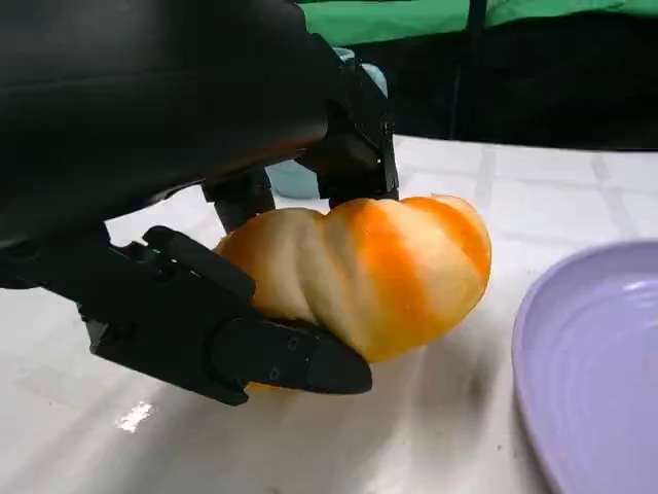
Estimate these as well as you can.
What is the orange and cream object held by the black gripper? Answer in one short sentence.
It looks like a piece of bread, such as a roll or small loaf.
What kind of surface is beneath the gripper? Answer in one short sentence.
It is a white, slightly shiny tabletop or covering.
Which one's further back, pixel (635,47) or the bread at (360,272)? Tell me briefly.
Pixel (635,47) is more distant.
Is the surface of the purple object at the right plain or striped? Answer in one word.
Plain
Tell me the distance from the camera to pixel (208,422). Tell me briefly.
Its depth is about 15.4 centimeters.
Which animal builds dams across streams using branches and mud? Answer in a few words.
The beaver
